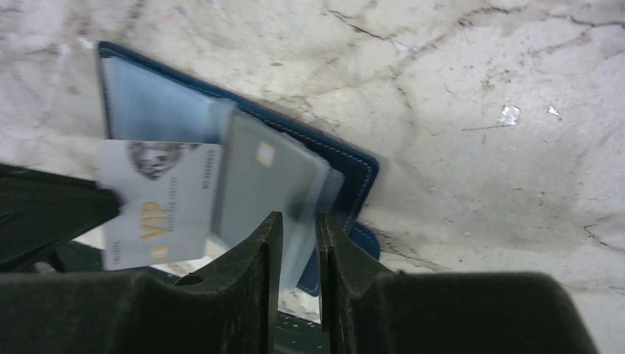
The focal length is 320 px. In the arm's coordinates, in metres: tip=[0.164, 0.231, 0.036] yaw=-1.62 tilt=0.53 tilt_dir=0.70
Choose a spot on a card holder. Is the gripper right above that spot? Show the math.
Card holder: pixel (350, 161)
Spot straight below the gripper: (305, 212)
Gap right in the image ~ 0.017 m
Gap up in the image ~ 0.024 m
Image right, in the arm's axes = (cos(yaw), sin(yaw)) = (cos(-1.62), sin(-1.62)) = (-0.049, -0.999)
Image up, in the arm's axes = (-sin(yaw), cos(yaw)) = (0.999, -0.049)
Move = gap right * image right + gap up * image up = 0.017 * (-0.049, -0.999) + 0.024 * (0.999, -0.049) = (0.023, -0.018) m
New position = tip + move = (0.164, 0.231) + (0.023, -0.018) = (0.187, 0.213) m
Length of the move = sqrt(0.023**2 + (-0.018)**2) = 0.029 m
Lined up (within 0.02 m)? 0.029 >= 0.02, so no
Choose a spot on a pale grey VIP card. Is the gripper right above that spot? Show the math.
Pale grey VIP card: pixel (161, 175)
Spot straight below the gripper: (305, 212)
Gap right in the image ~ -0.069 m
Gap up in the image ~ 0.016 m
Image right, in the arm's axes = (cos(yaw), sin(yaw)) = (cos(-1.62), sin(-1.62)) = (-0.049, -0.999)
Image up, in the arm's axes = (-sin(yaw), cos(yaw)) = (0.999, -0.049)
Move = gap right * image right + gap up * image up = -0.069 * (-0.049, -0.999) + 0.016 * (0.999, -0.049) = (0.019, 0.068) m
New position = tip + move = (0.164, 0.231) + (0.019, 0.068) = (0.183, 0.299) m
Length of the move = sqrt(0.019**2 + 0.068**2) = 0.071 m
Lined up (within 0.02 m)? 0.071 >= 0.02, so no
